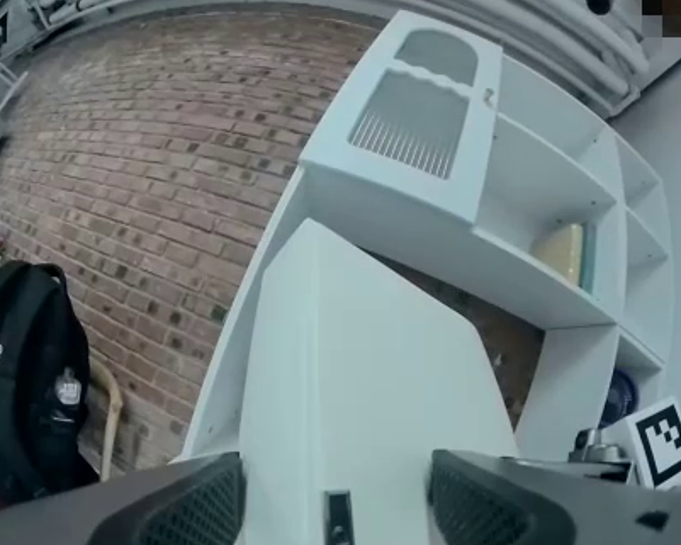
Q: I need to know which is nearer the camera, pixel [401, 209] or pixel [554, 350].
A: pixel [401, 209]
Q: I need the actual distance from pixel [401, 209] to pixel [529, 320], not the on-screen one.
A: 0.502 metres
Q: Depth to pixel [228, 143], please.
A: 0.819 metres
